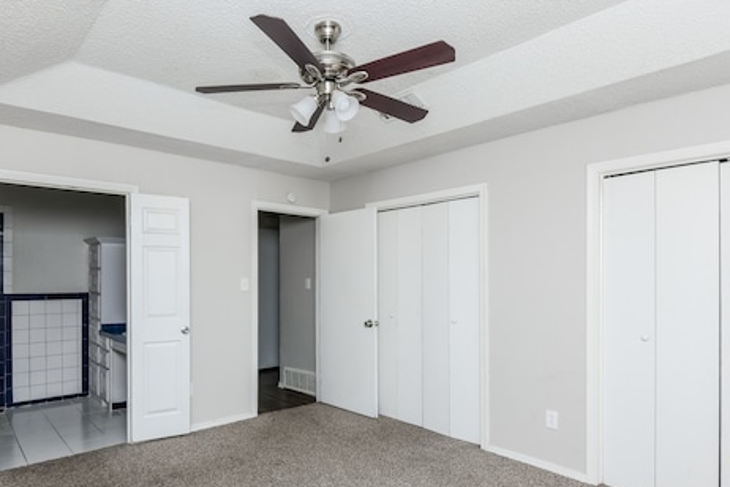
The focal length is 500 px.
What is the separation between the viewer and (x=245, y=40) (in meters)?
2.79

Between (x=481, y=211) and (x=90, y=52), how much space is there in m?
2.81

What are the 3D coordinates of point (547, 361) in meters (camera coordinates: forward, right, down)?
(3.45, 1.23, 0.81)

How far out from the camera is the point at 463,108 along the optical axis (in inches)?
135

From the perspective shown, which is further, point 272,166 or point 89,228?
point 89,228

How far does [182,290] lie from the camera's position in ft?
13.1

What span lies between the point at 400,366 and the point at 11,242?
13.5 feet

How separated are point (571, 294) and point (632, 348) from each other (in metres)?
0.47

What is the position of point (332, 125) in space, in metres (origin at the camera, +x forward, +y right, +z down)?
(2.64, -0.18, -0.61)

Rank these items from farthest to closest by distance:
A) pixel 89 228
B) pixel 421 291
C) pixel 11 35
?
pixel 89 228
pixel 421 291
pixel 11 35

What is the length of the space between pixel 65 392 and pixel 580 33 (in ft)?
18.2

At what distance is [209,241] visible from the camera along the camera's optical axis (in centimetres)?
428

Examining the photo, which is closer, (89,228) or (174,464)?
(174,464)

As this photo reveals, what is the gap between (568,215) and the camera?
3412 mm

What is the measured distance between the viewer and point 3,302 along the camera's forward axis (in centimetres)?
472

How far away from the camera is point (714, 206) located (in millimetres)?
2913

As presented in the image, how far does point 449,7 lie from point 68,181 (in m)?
2.81

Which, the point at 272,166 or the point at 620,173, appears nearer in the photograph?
the point at 620,173

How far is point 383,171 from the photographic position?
4717mm

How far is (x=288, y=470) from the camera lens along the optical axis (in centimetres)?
322

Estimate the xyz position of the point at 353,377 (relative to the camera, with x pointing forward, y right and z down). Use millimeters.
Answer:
(4720, -123, 1288)

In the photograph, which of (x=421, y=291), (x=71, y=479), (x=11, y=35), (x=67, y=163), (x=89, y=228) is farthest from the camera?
(x=89, y=228)

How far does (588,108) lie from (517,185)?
699 mm
